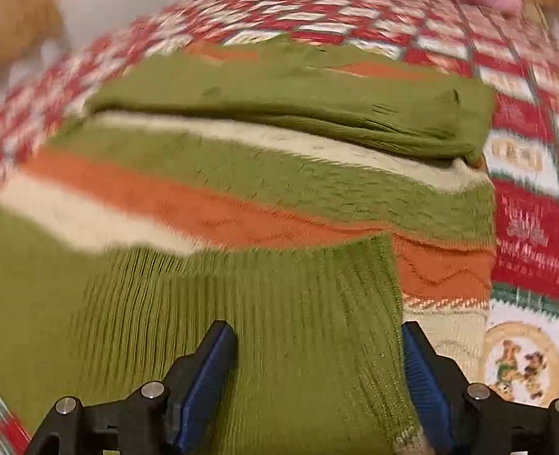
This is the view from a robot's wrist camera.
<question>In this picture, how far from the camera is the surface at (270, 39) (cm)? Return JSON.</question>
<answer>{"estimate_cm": 38.7}</answer>
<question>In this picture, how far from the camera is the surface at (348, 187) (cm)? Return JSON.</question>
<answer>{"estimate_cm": 16.4}</answer>
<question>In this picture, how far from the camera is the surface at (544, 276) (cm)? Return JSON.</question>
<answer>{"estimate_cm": 12.0}</answer>
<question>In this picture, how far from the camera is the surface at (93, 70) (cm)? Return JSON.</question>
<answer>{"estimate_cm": 49.6}</answer>
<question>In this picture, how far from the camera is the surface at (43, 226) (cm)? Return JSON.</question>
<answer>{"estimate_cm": 17.8}</answer>
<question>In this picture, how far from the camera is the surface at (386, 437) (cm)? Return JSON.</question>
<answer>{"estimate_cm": 8.1}</answer>
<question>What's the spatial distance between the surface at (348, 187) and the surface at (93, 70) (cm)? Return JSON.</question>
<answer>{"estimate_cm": 60.3}</answer>
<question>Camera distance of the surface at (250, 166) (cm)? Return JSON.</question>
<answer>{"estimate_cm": 18.5}</answer>
